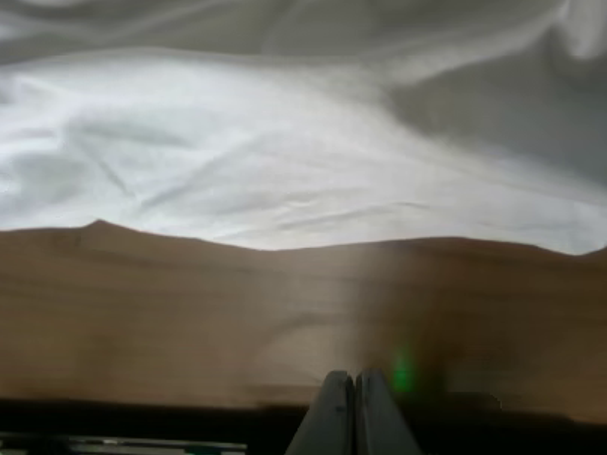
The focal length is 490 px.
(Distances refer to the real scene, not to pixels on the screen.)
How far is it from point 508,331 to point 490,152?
14.2 centimetres

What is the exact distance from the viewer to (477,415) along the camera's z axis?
29.7cm

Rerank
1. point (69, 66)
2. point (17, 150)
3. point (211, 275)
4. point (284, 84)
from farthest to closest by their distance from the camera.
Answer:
point (211, 275), point (17, 150), point (69, 66), point (284, 84)

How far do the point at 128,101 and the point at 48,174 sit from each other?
0.05 meters

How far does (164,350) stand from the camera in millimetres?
283

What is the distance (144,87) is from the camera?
5.65 inches

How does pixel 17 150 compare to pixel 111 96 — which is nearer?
pixel 111 96

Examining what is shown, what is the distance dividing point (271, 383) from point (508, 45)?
23.3cm

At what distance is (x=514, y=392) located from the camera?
274 mm

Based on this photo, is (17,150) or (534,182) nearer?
(534,182)

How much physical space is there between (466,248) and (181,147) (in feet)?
0.39

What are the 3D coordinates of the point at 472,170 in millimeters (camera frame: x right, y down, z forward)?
(46, -16, 129)

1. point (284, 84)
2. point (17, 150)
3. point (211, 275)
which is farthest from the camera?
point (211, 275)

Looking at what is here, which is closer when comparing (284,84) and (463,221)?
(284,84)

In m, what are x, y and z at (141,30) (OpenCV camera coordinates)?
(-0.048, -0.059, 0.152)

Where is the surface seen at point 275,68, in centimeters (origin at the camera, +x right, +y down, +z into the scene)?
(-0.6, -3.9, 12.0)

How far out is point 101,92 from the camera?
15.0cm

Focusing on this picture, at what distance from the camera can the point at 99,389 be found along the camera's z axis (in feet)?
1.06

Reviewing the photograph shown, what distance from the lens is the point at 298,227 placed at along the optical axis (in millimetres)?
190

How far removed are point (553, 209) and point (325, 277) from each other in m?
0.10

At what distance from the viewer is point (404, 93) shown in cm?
12.0

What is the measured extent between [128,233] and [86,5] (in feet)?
0.32

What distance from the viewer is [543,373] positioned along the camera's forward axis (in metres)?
0.26
